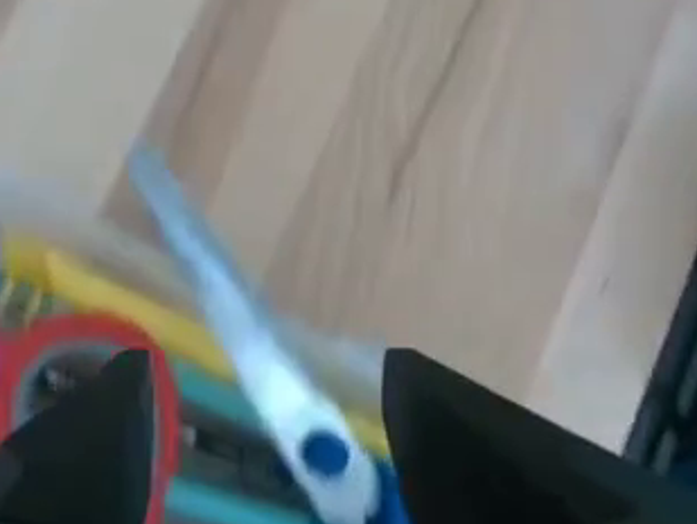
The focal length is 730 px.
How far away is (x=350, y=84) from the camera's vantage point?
208mm

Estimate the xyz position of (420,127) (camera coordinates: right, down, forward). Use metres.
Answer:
(0.020, -0.039, 0.219)

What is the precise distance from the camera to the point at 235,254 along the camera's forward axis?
0.19 m

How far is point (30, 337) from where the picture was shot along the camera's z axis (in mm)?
141

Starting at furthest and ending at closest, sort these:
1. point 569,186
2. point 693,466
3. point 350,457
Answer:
point 693,466, point 569,186, point 350,457

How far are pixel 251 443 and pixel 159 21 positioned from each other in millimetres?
110

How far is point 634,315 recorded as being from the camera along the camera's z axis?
0.26 metres

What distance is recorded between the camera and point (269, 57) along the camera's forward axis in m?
0.20

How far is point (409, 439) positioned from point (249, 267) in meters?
0.10

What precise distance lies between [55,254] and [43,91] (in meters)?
0.04

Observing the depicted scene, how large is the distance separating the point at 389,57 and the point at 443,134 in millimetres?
28

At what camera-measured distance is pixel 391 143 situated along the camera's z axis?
0.704ft

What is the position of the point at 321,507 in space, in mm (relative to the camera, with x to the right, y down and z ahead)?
(-7, 57, 173)

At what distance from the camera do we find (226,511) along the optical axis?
0.18 m

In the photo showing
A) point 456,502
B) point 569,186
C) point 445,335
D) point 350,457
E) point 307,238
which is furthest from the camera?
point 569,186

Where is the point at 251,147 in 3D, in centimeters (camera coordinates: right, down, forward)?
(-2.6, -3.1, 19.5)

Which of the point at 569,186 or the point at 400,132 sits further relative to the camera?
the point at 569,186

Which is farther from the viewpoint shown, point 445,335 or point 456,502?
point 445,335

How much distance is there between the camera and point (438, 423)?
0.09 meters

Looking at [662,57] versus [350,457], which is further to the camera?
[662,57]

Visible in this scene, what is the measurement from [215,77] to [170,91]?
1.3 centimetres

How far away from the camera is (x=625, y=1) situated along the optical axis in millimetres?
254

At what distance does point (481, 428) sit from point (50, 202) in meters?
0.13
